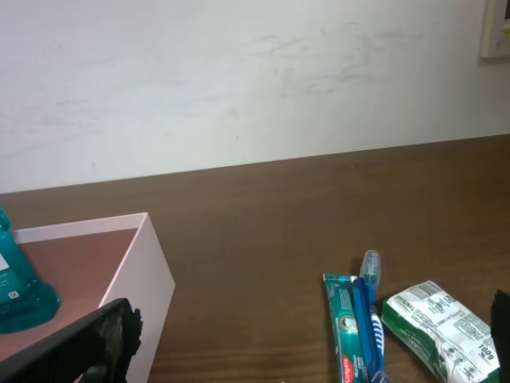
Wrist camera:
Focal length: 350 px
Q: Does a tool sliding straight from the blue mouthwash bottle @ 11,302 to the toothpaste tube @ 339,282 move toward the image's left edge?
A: no
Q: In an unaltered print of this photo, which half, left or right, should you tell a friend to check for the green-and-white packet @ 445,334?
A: right
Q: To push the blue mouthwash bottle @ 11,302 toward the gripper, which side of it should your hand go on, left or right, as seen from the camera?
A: left
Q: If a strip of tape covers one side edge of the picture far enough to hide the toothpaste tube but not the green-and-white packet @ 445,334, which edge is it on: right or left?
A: left
